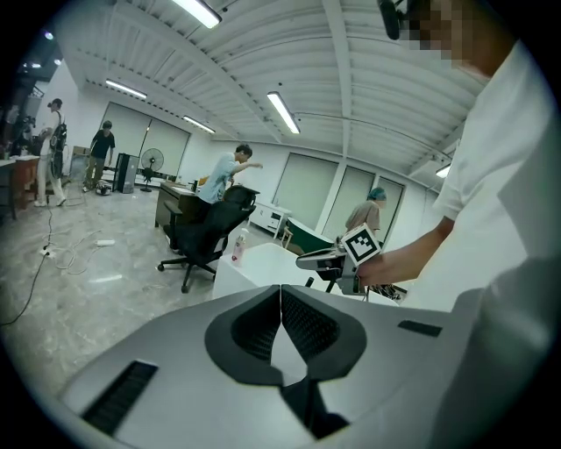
Now find how far the surface at (x=195, y=263) is from the surface at (x=201, y=285). Answer in m. Just the number.
0.23
Please tell me the depth of the surface at (x=211, y=153) as seen from the camera. Answer in m. Just the number.
5.00
distance camera the surface at (x=359, y=246)
Answer in m. Just the number.
0.25
Is it the surface at (x=201, y=285) or the surface at (x=323, y=155) that's farther from the camera?
surface at (x=323, y=155)
Does the surface at (x=182, y=237) sit beyond the 0.4 meters mark from the camera? Answer yes or no.
Yes.
